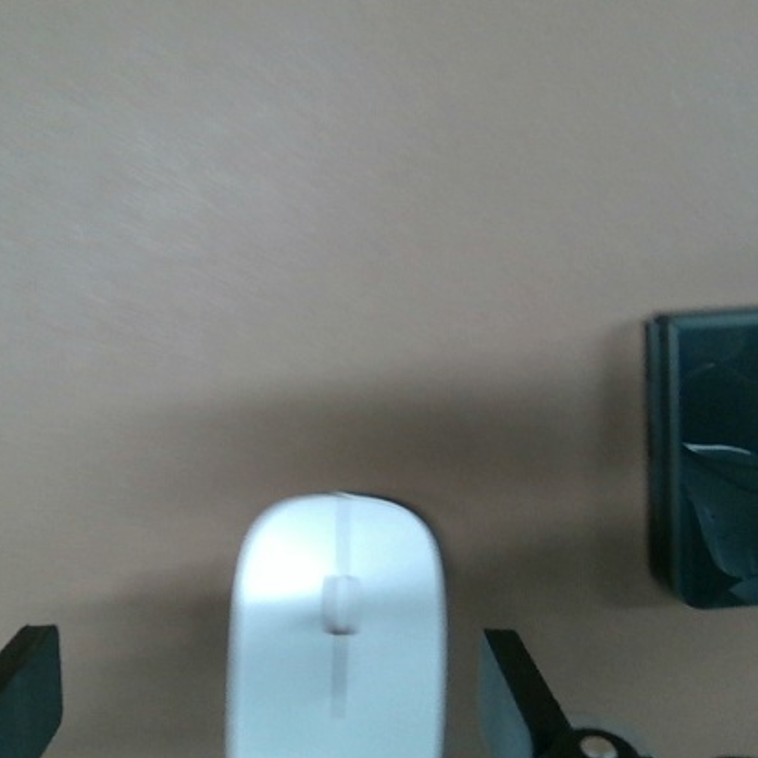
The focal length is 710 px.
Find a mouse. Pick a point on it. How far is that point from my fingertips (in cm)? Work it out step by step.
Where the fingertips would meet: pixel (271, 645), depth ≈ 16.4 cm
Mouse: pixel (336, 617), depth ≈ 19.7 cm
Ahead = object depth − fingertip depth = 19.7 − 16.4 = 3.3 cm
Right of the fingertips ≈ 1.6 cm
Down from the fingertips ≈ 0.5 cm
Distance = √(ahead² + right² + down²) = √(3.3² + 1.6² + 0.5²) = 3.7 cm
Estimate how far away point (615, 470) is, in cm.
21.1
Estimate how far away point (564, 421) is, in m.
0.209
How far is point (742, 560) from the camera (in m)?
0.203
